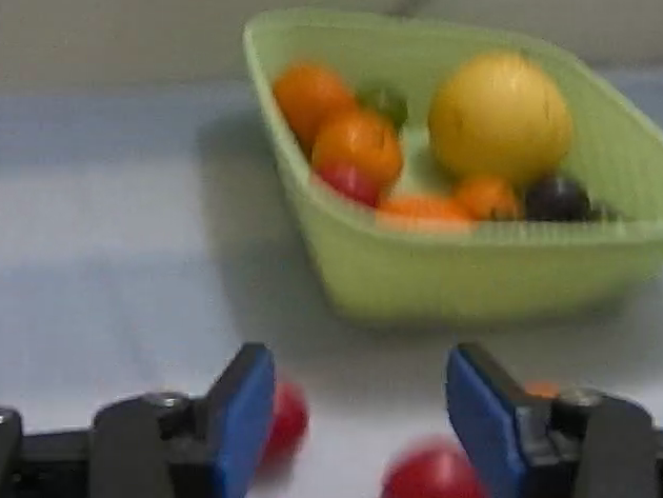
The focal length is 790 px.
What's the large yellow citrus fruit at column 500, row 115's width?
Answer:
6.3 cm
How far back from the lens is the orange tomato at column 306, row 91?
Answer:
34.0 cm
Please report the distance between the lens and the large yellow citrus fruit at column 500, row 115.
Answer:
33.9 cm
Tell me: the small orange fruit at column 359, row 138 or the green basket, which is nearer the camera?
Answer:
The green basket
